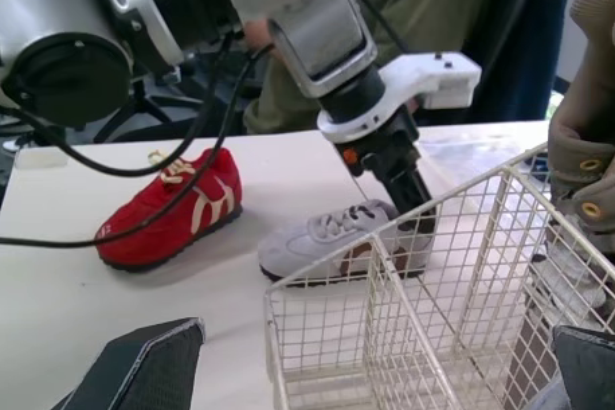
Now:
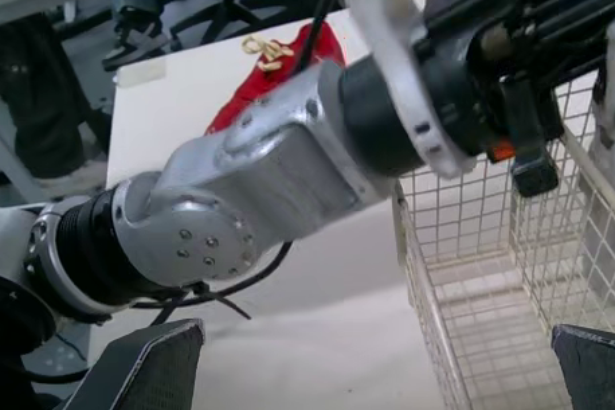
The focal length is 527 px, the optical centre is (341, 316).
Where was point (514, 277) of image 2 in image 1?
[365, 392]
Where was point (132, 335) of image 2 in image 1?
on the gripper
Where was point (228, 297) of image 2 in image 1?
hidden
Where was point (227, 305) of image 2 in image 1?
hidden
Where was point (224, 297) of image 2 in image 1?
hidden
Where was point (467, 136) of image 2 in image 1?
moved
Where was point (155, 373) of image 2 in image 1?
on the gripper
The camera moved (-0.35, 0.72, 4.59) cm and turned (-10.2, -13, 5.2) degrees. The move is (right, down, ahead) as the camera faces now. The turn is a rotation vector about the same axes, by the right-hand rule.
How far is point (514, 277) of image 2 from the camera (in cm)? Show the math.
Match in image 1: (365, 392)
Lens distortion: small
Corrected for the turn = (365, 392) rotated by (10.2, 13, -5.2) degrees = (490, 290)
Shift in x = 490 − 514 = -24 px
Pixels from centre = 490 − 341 = 149 px
Depth = (focal length × move right − pixels from centre × move ahead) / shift = (527 × (-0.35) − 149 × 4.59) / (-24) = (-184.45 − 683.91) / (-24) = -868.36 / (-24) = 36.2 cm
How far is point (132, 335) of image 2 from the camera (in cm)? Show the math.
Match in image 1: it moves with the camera, so can't triangulate
Depth ≈ 8.3 cm
